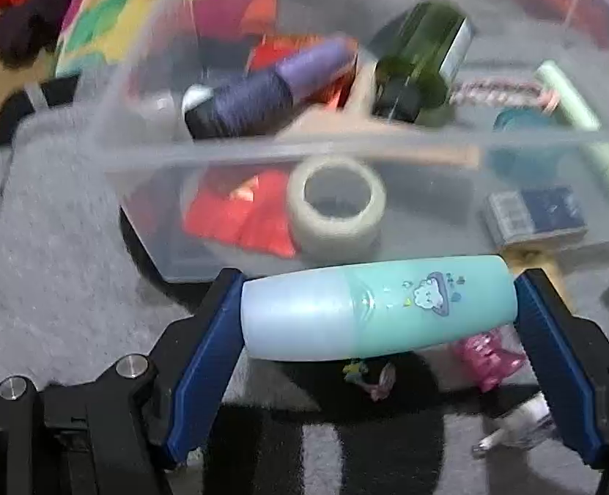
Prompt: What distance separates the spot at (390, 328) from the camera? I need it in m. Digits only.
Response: 0.108

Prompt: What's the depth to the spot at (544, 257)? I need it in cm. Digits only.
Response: 17.2

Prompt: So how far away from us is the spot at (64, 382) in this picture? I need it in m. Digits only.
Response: 0.154

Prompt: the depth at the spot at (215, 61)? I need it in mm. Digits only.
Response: 259

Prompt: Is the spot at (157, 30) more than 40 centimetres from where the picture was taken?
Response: No.

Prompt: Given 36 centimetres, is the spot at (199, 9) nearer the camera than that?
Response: Yes.

